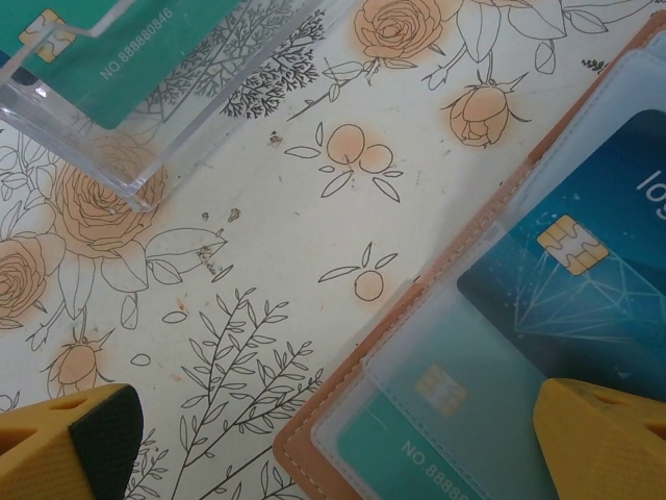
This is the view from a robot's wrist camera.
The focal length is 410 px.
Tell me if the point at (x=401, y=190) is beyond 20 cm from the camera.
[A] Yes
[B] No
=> B
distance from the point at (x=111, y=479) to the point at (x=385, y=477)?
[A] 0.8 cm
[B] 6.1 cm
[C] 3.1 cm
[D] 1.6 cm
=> B
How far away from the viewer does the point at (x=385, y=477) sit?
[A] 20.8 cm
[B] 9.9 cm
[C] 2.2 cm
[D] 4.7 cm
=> B
